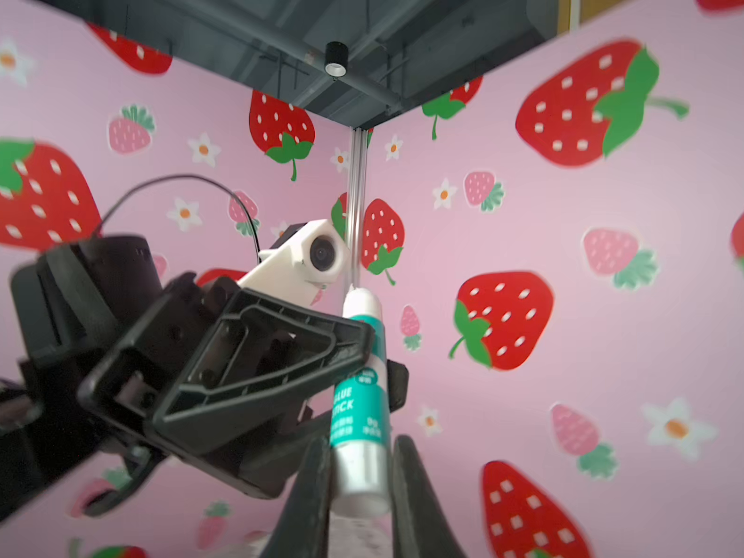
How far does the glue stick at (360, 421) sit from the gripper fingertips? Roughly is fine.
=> 0.01 metres in a straight line.
